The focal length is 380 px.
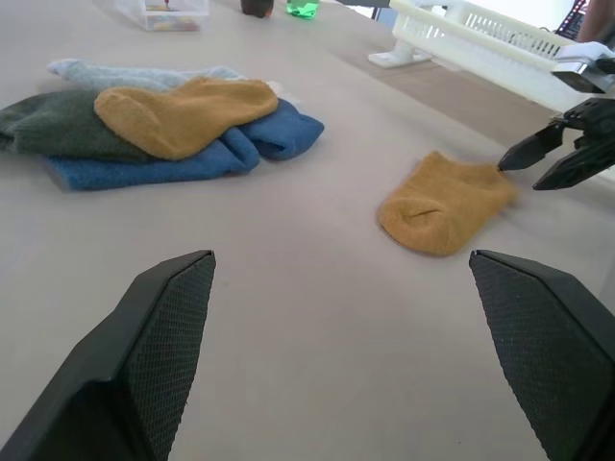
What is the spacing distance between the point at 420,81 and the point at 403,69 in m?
0.043

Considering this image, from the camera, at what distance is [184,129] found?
28.5 cm

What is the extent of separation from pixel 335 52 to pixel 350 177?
0.369 metres

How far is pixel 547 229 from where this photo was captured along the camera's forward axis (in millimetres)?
338

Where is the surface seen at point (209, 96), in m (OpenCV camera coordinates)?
(-0.088, -0.123, 0.341)

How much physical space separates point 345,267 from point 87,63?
0.283 m

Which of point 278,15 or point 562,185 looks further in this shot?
point 278,15

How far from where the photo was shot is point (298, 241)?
10.08 inches

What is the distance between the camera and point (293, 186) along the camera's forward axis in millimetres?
303

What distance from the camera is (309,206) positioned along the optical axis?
0.288 meters

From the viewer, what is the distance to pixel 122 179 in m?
0.256

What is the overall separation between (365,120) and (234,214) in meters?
0.235

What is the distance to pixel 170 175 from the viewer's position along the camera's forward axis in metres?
0.271

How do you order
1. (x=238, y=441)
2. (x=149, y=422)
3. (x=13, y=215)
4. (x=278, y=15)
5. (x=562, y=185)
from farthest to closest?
(x=278, y=15)
(x=562, y=185)
(x=13, y=215)
(x=238, y=441)
(x=149, y=422)

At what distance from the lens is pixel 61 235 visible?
21.6cm

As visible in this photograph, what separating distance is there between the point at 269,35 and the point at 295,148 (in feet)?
1.228

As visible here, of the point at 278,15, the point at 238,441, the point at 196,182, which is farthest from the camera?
the point at 278,15

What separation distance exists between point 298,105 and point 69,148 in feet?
0.810

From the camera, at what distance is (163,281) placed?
77mm

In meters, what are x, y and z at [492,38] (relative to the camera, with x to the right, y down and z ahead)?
(0.224, -0.233, 0.448)

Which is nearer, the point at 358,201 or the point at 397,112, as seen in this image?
the point at 358,201

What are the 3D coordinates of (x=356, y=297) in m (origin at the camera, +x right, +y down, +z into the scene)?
(0.031, 0.040, 0.229)

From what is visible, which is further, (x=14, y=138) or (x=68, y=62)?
(x=68, y=62)
